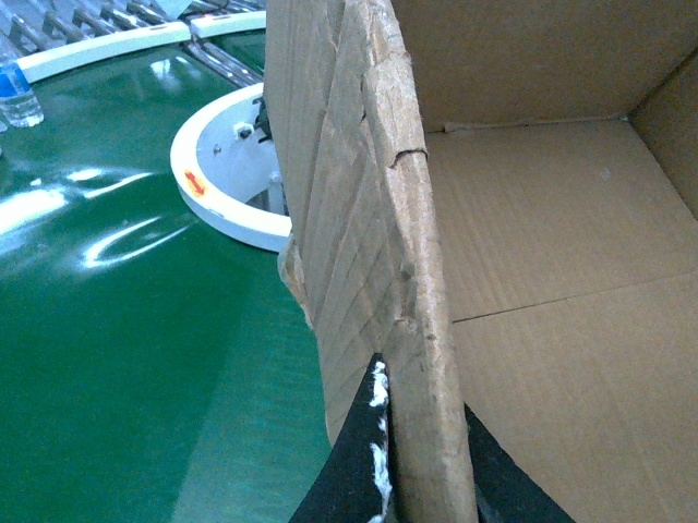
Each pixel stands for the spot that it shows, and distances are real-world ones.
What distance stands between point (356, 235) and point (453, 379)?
0.047 meters

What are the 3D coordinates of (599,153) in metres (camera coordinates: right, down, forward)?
(0.196, -0.097, 0.360)

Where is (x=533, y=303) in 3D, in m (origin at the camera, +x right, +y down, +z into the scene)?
(0.113, 0.021, 0.286)

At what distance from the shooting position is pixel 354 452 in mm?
66

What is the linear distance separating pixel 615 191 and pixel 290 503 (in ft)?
1.220

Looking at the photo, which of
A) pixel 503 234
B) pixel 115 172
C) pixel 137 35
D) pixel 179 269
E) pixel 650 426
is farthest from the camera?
pixel 137 35

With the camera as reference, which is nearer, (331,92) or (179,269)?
(331,92)

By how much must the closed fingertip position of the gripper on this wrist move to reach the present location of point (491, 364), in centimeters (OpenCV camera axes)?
(7.0, 3.3, 16.3)

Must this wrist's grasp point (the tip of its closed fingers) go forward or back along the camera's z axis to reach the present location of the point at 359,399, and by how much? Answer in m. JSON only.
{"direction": "back", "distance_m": 0.025}

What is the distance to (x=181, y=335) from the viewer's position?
19.83 inches

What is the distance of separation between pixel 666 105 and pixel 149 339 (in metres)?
0.549

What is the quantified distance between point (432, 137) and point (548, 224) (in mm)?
108

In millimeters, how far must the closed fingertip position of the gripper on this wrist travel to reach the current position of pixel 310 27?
103

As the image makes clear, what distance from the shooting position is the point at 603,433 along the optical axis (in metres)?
0.252

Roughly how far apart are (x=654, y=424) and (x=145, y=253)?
59.1 cm

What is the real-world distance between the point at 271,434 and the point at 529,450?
0.850 feet

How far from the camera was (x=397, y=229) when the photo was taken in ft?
0.248

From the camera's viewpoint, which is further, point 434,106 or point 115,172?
point 115,172

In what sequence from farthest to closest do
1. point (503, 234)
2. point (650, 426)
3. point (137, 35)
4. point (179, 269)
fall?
point (137, 35) > point (179, 269) > point (503, 234) > point (650, 426)

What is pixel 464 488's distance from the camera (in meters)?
0.063

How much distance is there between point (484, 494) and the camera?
0.061 meters

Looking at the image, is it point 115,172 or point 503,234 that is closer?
point 503,234

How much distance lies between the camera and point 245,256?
0.598 meters

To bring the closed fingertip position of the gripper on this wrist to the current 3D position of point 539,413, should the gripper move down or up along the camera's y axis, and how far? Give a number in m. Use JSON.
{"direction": "down", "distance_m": 0.060}

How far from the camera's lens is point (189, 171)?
676mm

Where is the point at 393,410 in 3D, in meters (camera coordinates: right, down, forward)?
(0.006, 0.027, 0.086)

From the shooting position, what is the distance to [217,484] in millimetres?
387
